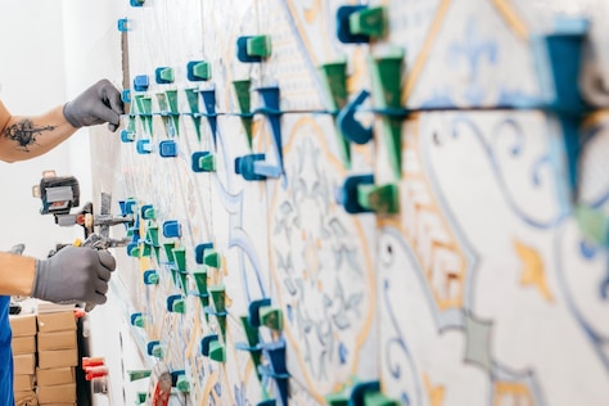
### How far is the gray work glove seen at (73,276) from where the picture was taken, in meters?
1.66m

